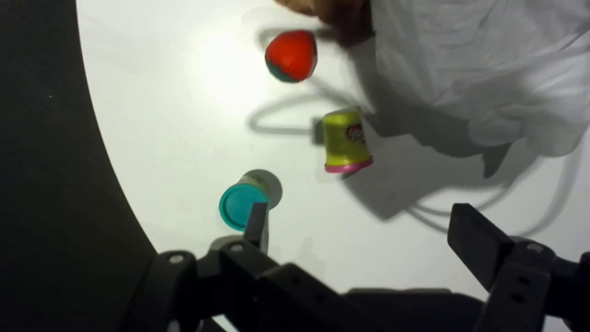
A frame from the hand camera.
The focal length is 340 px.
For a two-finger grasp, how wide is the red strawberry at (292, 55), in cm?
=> 5.1 centimetres
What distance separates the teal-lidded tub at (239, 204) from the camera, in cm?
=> 34.1 centimetres
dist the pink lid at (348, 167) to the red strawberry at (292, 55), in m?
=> 0.118 metres
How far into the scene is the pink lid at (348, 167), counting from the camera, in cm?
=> 33.0 centimetres
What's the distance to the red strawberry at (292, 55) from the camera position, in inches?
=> 11.5 inches
